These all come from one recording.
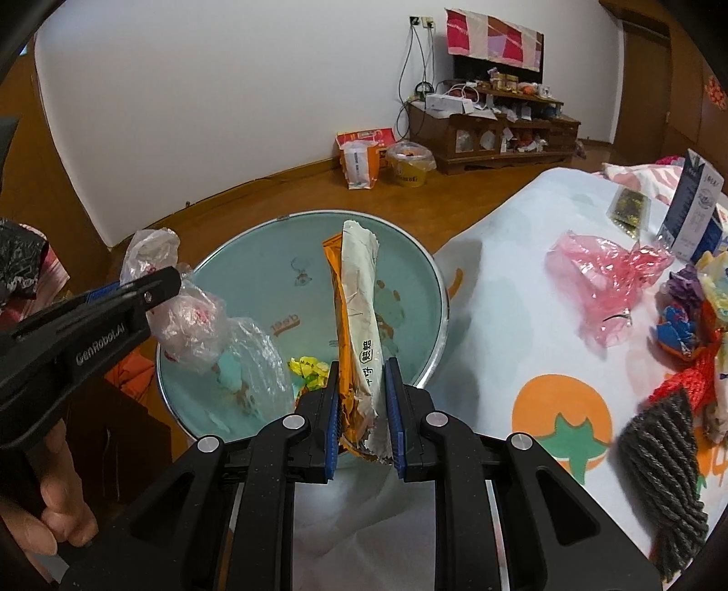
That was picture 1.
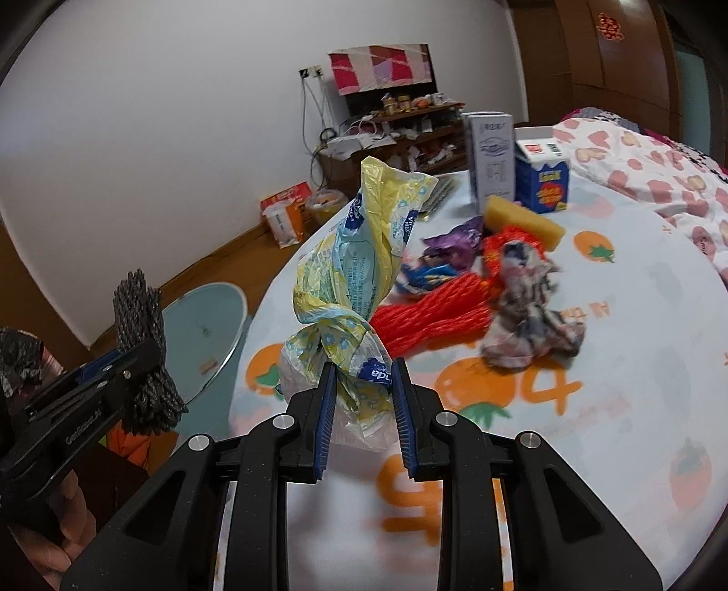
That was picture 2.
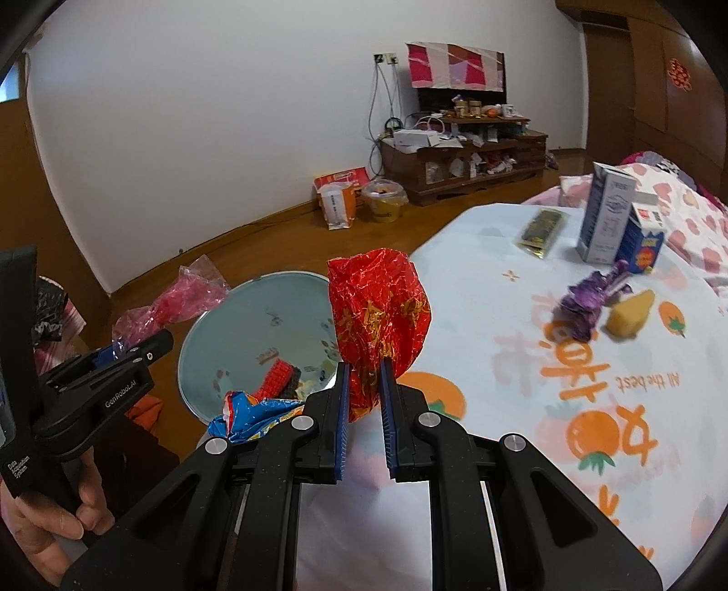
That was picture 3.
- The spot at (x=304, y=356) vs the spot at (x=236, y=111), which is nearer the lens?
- For the spot at (x=304, y=356) versus the spot at (x=236, y=111), closer to the camera is the spot at (x=304, y=356).
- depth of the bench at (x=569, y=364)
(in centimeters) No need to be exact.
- The bench at (x=569, y=364) sits 19 centimeters from the camera.
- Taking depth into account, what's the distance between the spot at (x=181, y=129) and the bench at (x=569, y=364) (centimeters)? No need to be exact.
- In the real scene, the spot at (x=181, y=129) and the bench at (x=569, y=364) are separated by 203 centimeters, point to point.
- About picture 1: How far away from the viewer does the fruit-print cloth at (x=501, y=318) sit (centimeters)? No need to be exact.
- The fruit-print cloth at (x=501, y=318) appears at a camera distance of 15 centimeters.
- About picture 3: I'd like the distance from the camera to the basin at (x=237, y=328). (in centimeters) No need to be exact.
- The basin at (x=237, y=328) sits 38 centimeters from the camera.
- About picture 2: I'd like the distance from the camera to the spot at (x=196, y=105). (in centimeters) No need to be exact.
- The spot at (x=196, y=105) has a depth from the camera of 126 centimeters.
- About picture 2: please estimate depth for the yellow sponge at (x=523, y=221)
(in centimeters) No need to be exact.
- From the lens, the yellow sponge at (x=523, y=221) is about 22 centimeters away.
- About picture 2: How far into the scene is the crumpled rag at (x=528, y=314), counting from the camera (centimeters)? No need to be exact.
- The crumpled rag at (x=528, y=314) sits 17 centimeters from the camera.
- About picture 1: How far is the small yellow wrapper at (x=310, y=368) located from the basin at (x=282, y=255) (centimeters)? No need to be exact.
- The basin at (x=282, y=255) lies at a distance from the small yellow wrapper at (x=310, y=368) of about 16 centimeters.
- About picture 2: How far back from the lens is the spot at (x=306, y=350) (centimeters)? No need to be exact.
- Measured from the camera, the spot at (x=306, y=350) is 13 centimeters away.
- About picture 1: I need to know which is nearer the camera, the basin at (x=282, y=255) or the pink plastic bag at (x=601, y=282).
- Between the basin at (x=282, y=255) and the pink plastic bag at (x=601, y=282), the one closer to the camera is the pink plastic bag.
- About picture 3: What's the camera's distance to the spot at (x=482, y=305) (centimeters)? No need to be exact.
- From where the picture was taken, the spot at (x=482, y=305) is about 26 centimeters away.
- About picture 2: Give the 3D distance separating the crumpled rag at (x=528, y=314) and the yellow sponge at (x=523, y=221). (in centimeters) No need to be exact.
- The segment joining the crumpled rag at (x=528, y=314) and the yellow sponge at (x=523, y=221) has a length of 11 centimeters.
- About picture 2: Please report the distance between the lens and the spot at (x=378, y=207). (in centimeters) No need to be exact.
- Measured from the camera, the spot at (x=378, y=207) is 13 centimeters away.
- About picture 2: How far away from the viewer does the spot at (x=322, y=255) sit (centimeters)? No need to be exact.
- The distance between the lens and the spot at (x=322, y=255) is 13 centimeters.
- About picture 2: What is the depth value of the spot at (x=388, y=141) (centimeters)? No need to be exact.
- Judging by eye, the spot at (x=388, y=141) is 161 centimeters from the camera.
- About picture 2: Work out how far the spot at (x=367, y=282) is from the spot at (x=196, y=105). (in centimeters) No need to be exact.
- A straight line from the spot at (x=367, y=282) to the spot at (x=196, y=105) would be 199 centimeters long.
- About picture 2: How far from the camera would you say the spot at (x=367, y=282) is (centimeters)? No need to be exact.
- The estimated depth of the spot at (x=367, y=282) from the camera is 13 centimeters.
